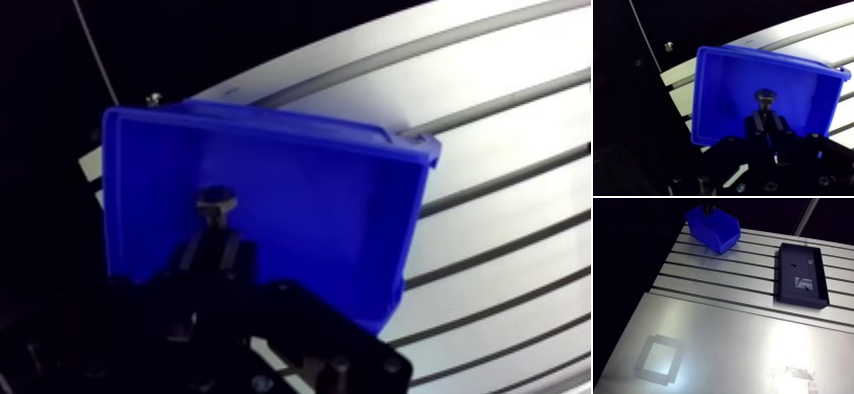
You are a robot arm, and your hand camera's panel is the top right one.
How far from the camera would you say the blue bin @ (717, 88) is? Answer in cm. 26.2
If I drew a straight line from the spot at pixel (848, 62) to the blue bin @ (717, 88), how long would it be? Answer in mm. 185
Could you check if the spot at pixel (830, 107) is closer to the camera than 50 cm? Yep
